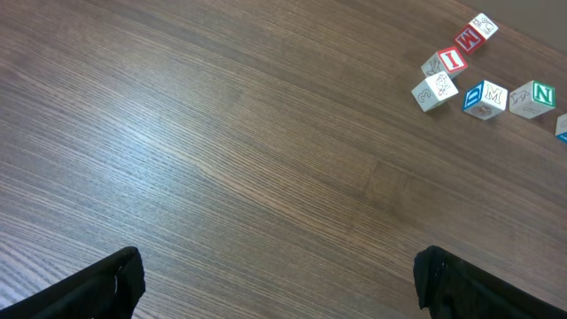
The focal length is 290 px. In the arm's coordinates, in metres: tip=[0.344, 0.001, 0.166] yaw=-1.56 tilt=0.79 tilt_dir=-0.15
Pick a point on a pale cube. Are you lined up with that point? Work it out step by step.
Pale cube: pixel (436, 89)
Where the gripper would land if lowered straight down: (252, 257)
Error right in the image ≈ 0.191 m
Error up in the image ≈ 0.175 m
Image right, in the arm's axes = (cos(yaw), sin(yaw)) = (cos(-1.56), sin(-1.56)) = (0.011, -1.000)
Image up, in the arm's axes = (-sin(yaw), cos(yaw)) = (1.000, 0.011)
Move = error right × image right + error up × image up = 0.191 × (0.011, -1.000) + 0.175 × (1.000, 0.011) = (0.177, -0.189) m
Target = tip + move = (0.344, 0.001) + (0.177, -0.189) = (0.521, -0.188) m
Length of the move = √(0.177² + (-0.189)²) = 0.259 m
Lined up (within 0.02 m)? 0.259 ≥ 0.02, so no
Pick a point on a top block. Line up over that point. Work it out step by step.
Top block: pixel (481, 27)
Where the gripper would land if lowered straight down: (252, 257)
Error right in the image ≈ 0.267 m
Error up in the image ≈ 0.268 m
Image right, in the arm's axes = (cos(yaw), sin(yaw)) = (cos(-1.56), sin(-1.56)) = (0.011, -1.000)
Image up, in the arm's axes = (-sin(yaw), cos(yaw)) = (1.000, 0.011)
Move = error right × image right + error up × image up = 0.267 × (0.011, -1.000) + 0.268 × (1.000, 0.011) = (0.271, -0.264) m
Target = tip + move = (0.344, 0.001) + (0.271, -0.264) = (0.615, -0.263) m
Length of the move = √(0.271² + (-0.264)²) = 0.378 m
Lined up before moving (within 0.02 m)? 0.378 ≥ 0.02, so no
